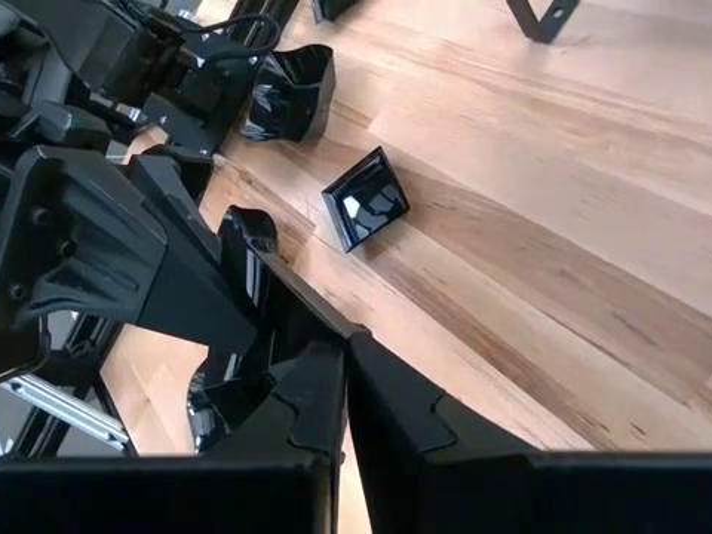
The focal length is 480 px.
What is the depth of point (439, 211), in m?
0.345
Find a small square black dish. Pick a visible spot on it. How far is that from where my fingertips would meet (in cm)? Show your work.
Where the fingertips would meet: at (349, 348), depth ≈ 10.9 cm
Small square black dish: at (364, 198), depth ≈ 37.4 cm
Ahead = object depth - fingertip depth = 37.4 - 10.9 = 26.5 cm
Right of the fingertips ≈ 3.7 cm
Down from the fingertips ≈ -7.2 cm
Straight-line distance = sqrt(ahead^2 + right^2 + down^2) = sqrt(26.5^2 + 3.7^2 + (-7.2)^2) = 27.7 cm
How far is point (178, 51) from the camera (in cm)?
45.9
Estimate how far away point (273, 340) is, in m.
0.136
